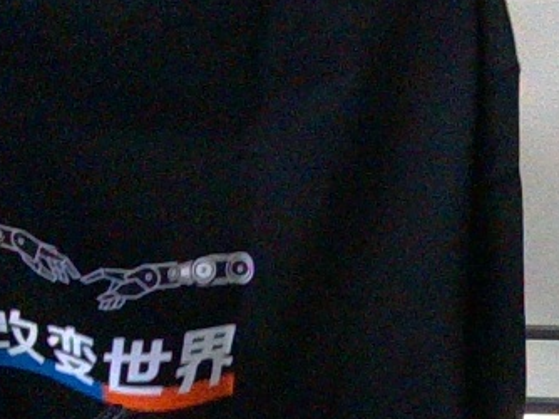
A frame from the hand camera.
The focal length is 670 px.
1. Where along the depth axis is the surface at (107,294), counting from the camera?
14.0 inches
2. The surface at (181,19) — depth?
10.8 inches
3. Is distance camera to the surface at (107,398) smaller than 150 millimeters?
no
